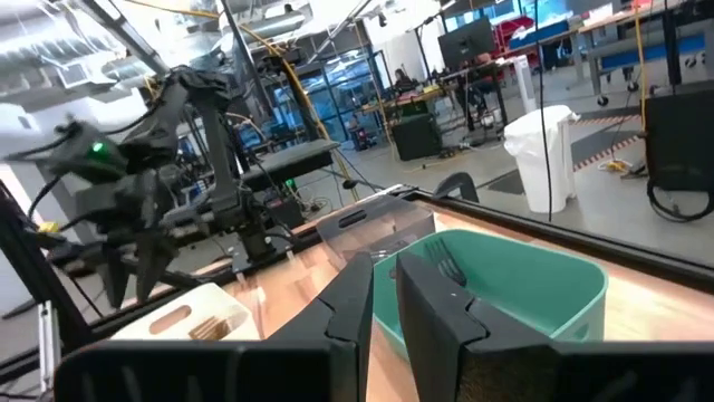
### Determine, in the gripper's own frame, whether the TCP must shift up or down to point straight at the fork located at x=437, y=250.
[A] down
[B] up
A

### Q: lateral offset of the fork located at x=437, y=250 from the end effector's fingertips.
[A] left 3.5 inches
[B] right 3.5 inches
B

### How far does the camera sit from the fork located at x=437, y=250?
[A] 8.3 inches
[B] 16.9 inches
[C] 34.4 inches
B

